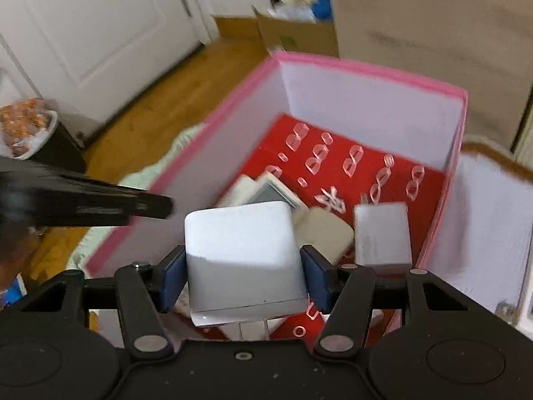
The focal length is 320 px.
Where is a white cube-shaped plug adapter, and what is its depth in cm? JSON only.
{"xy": [243, 261], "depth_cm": 12.5}
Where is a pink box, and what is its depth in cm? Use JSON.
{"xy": [412, 116], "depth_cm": 27.1}
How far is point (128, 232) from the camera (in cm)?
24.3
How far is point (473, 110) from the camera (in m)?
0.519
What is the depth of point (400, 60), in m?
0.577
